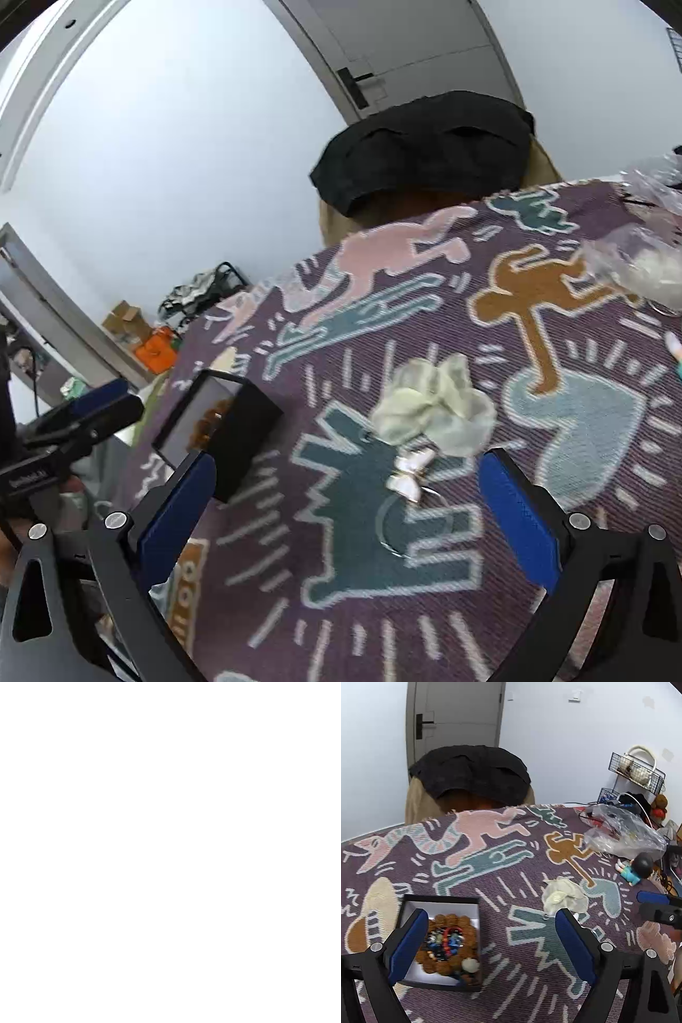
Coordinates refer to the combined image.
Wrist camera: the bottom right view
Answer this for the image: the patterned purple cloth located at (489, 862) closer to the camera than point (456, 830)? Yes.
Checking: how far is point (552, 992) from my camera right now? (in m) 0.180 meters.
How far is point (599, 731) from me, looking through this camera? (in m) 0.739 meters.
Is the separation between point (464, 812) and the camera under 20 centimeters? No.
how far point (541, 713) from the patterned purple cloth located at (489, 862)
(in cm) 127.8 centimeters.
